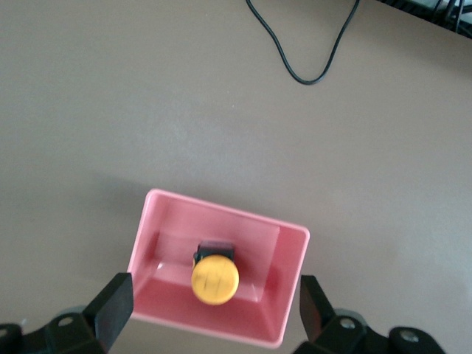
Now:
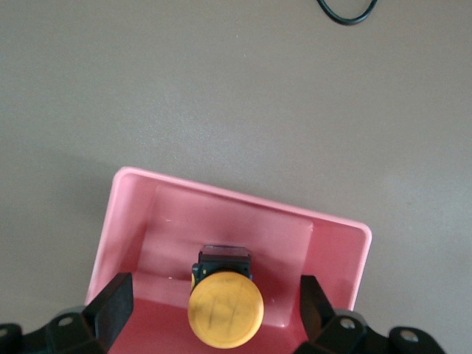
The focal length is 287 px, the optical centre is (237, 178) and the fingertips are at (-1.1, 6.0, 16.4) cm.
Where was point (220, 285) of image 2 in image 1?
[212, 263]
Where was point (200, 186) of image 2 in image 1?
[202, 202]
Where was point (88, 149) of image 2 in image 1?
[120, 171]
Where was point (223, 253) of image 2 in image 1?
[214, 245]
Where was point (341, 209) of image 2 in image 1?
[300, 217]
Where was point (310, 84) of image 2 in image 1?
[279, 127]
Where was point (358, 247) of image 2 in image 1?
[302, 243]
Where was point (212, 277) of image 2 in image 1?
[206, 258]
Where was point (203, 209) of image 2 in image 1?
[202, 215]
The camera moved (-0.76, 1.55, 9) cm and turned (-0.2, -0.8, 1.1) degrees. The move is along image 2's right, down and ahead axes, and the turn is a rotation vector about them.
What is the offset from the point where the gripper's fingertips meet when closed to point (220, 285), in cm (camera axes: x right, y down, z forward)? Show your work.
Same point in image 1: (212, 263)
Lens distortion: small
Without the rotation = (212, 263) rotated by (0.2, 0.8, -1.1) degrees = (218, 262)
Disparity in y = 262 - 285 = -23 px
Pixels from centre = 262 - 178 = 84 px
Depth = (focal length * move down - pixels from centre * move ahead) / disparity = (287 * 1.55 - 84 * 9) / (-23) = (444.85 - 756) / (-23) = -311.15 / (-23) = 13.5 cm
Right of the camera = (x - centre x) * depth / focal length = (220 - 237) * 13.5 / 287 = -0.8 cm
Down from the camera = (y - centre y) * depth / focal length = (285 - 178) * 13.5 / 287 = 5.0 cm
From the fingertips = (right, down, depth) - fingertips = (-0.8, 5.0, 13.5) - (-1.1, 6.0, 16.4) = (0.3, -1.0, -2.9) cm
Between the fingers? maybe
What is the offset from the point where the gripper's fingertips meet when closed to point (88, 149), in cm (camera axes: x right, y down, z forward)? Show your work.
Same point in image 1: (120, 171)
Lens distortion: small
Without the rotation = (120, 171) rotated by (0.2, 0.8, -1.1) degrees = (125, 172)
Disparity in x = 125 - 88 = 37 px
Pixels from centre = 125 - 237 = -112 px
Depth = (focal length * move right - pixels from centre * move ahead) / disparity = (287 * (-0.76) - (-112) * 9) / 37 = (-218.12 - (-1008)) / 37 = 789.88 / 37 = 21.3 cm
Right of the camera = (x - centre x) * depth / focal length = (88 - 237) * 21.3 / 287 = -11.1 cm
Down from the camera = (y - centre y) * depth / focal length = (149 - 178) * 21.3 / 287 = -2.2 cm
From the fingertips = (right, down, depth) - fingertips = (-11.1, -2.2, 21.3) - (-1.1, 6.0, 16.4) = (-10.0, -8.2, 4.9) cm
Between the fingers? no
